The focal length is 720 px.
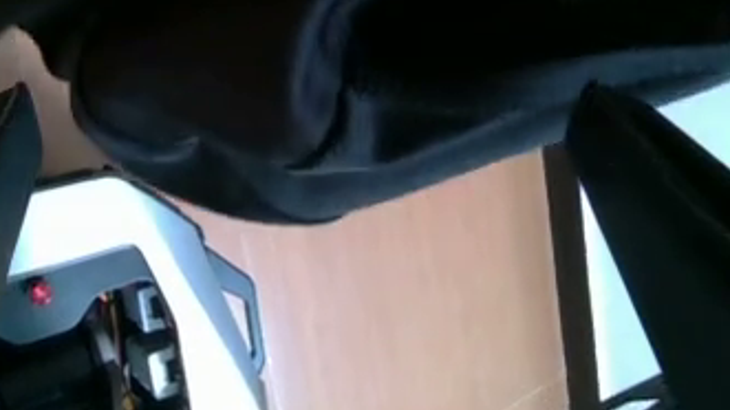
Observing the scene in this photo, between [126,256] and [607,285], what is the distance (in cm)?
123.4

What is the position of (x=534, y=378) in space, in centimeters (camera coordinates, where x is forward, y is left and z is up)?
(185.6, -39.9, -41.3)

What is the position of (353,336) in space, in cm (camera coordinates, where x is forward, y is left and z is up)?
(148.9, 2.7, -26.2)

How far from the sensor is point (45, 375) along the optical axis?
2.862 ft

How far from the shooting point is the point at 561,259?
1840 millimetres

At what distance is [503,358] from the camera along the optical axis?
1779mm

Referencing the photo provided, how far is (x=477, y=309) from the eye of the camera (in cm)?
170.7

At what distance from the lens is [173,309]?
932 millimetres

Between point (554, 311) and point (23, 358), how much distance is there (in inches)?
53.37

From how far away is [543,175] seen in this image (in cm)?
180.4

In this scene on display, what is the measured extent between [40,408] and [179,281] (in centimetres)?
23.3

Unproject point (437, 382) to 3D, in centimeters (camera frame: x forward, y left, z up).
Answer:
(164.9, -15.1, -38.4)

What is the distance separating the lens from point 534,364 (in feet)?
6.076

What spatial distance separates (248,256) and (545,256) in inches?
32.86

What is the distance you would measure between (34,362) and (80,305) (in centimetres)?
9.1

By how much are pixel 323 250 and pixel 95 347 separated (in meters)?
0.585

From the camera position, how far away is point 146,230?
2.971ft

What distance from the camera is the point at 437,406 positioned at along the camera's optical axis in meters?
1.655
